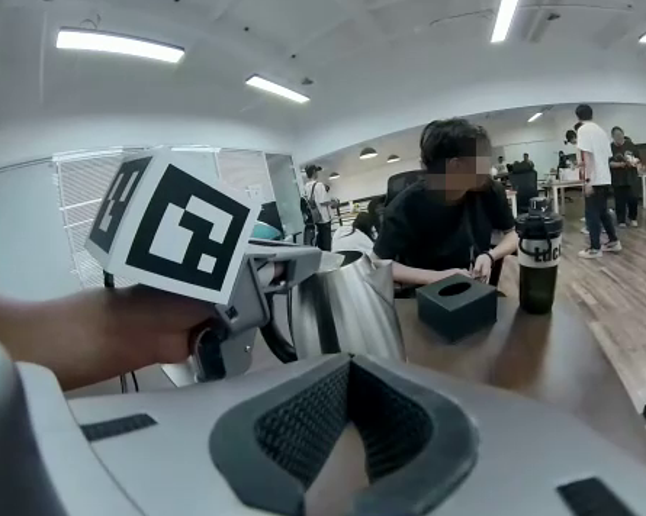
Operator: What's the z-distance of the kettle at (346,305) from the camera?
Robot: About 22.7 cm
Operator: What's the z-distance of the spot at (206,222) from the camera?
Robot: About 11.3 cm
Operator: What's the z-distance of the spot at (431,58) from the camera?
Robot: About 270.2 cm
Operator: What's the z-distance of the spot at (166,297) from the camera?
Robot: About 12.6 cm
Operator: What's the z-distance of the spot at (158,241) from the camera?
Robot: About 9.8 cm
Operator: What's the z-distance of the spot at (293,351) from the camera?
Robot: About 34.5 cm
